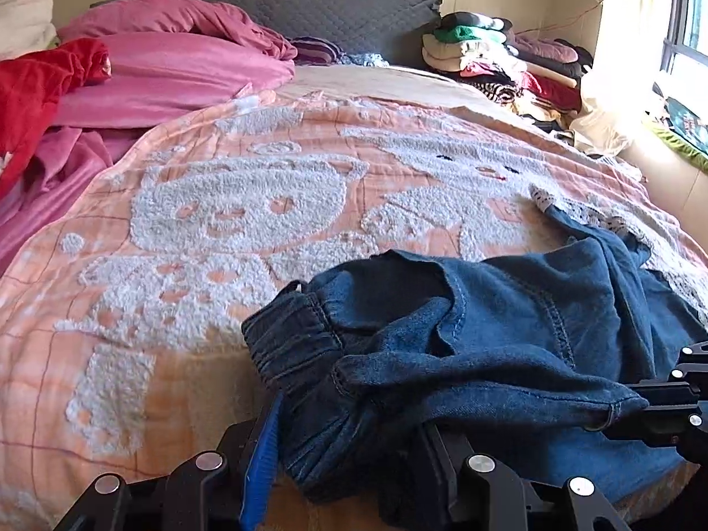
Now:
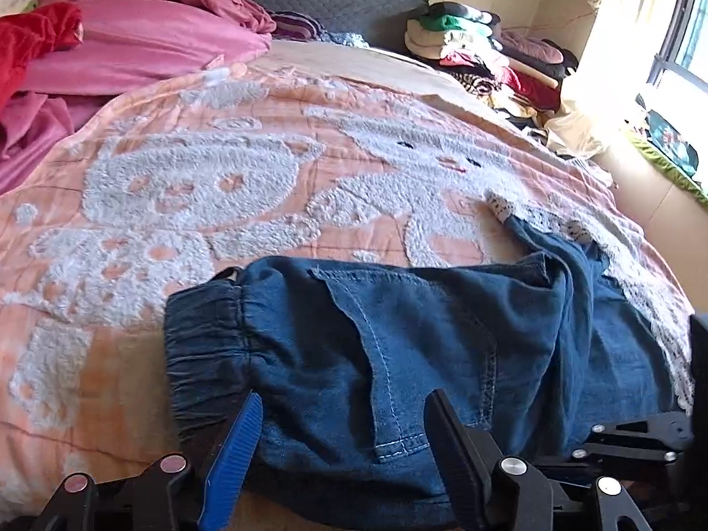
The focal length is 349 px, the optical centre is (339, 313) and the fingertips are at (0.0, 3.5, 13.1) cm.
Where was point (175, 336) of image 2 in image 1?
[272, 353]
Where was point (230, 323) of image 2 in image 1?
[317, 328]
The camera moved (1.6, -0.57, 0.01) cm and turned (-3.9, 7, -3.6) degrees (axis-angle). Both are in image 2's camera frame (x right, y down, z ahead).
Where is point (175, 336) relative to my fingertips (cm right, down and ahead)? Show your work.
Same point in image 1: (272, 353)
Lens distortion: too large to triangulate
Estimated depth ≈ 14.8 cm
Right of the camera ≈ -7.5 cm
Down from the camera ≈ 1.1 cm
Offset = (right, down, depth) − fingertips = (-7.5, 1.1, 14.8) − (0.0, 3.5, 13.1) = (-7.5, -2.4, 1.7) cm
Between the fingers? no
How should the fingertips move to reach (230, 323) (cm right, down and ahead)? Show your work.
Same point in image 1: (317, 328)
Lens distortion: too large to triangulate
Estimated depth ≈ 15.0 cm
Right of the camera ≈ -4.9 cm
Down from the camera ≈ 0.5 cm
Offset = (right, down, depth) − fingertips = (-4.9, 0.5, 15.0) − (0.0, 3.5, 13.1) = (-4.9, -3.0, 1.9) cm
Between the fingers? no
